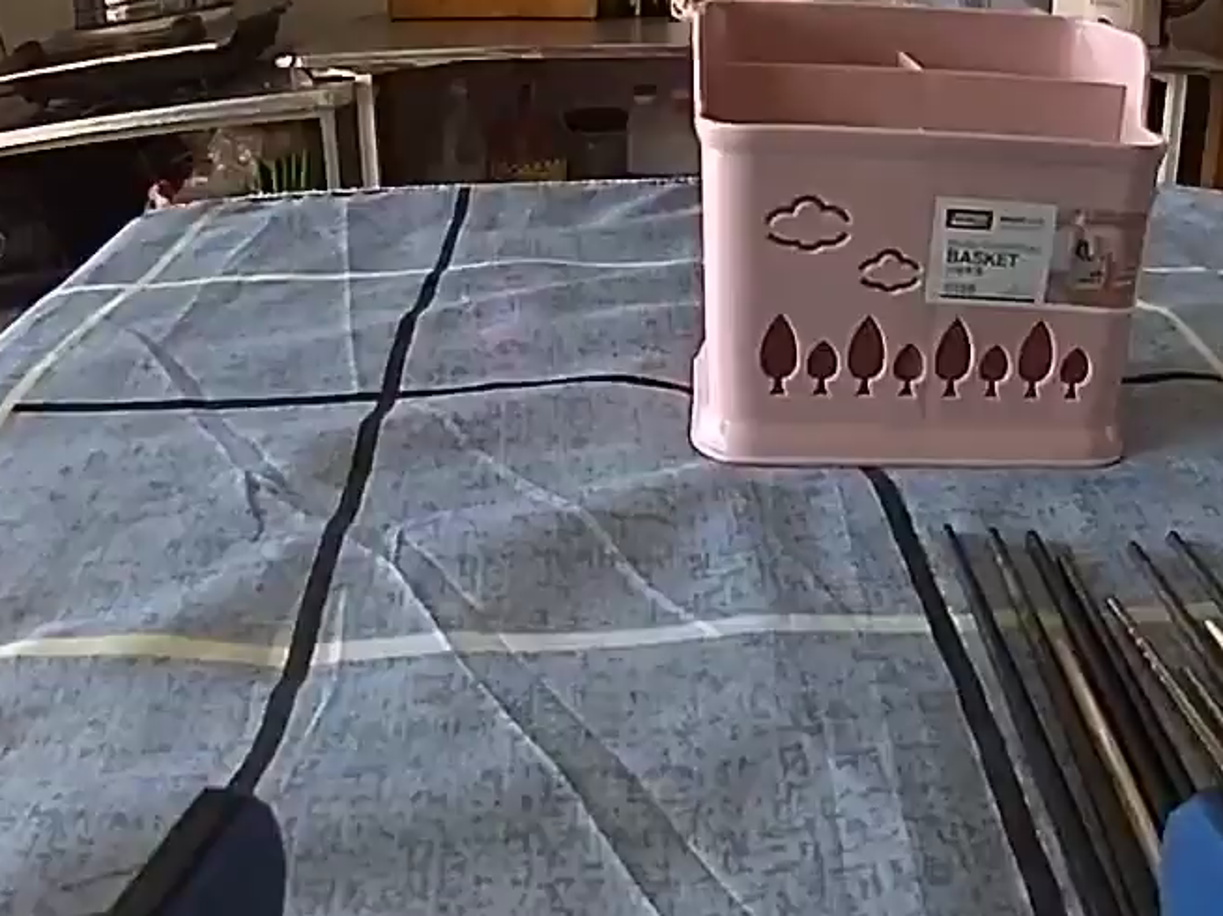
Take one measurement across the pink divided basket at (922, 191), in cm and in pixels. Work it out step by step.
Real size: about 13.8 cm
Opposite edges: (703, 232), (1143, 236)
Size in pixels = sqrt((1143 - 703)^2 + (236 - 232)^2) = 440 px
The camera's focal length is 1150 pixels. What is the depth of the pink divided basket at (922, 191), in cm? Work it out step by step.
Depth = focal length * real size / size in pixels = 1150 * 13.8 / 440 = 36.1 cm
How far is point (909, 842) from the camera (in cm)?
22.0
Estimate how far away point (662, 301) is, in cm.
49.4
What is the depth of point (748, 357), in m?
0.36
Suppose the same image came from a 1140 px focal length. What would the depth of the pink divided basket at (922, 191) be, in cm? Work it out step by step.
Depth = focal length * real size / size in pixels = 1140 * 13.8 / 440 = 35.8 cm
